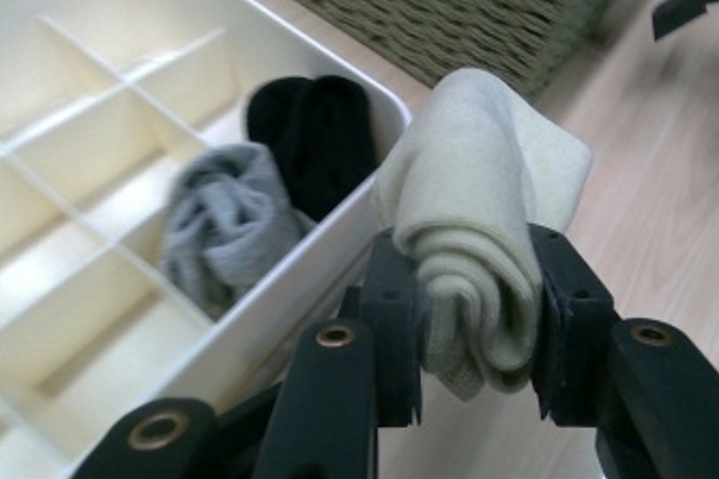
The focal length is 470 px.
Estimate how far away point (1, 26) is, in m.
0.216
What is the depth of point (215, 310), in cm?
18.3
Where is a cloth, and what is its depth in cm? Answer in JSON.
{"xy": [230, 235], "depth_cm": 16.4}
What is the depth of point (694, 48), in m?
0.407
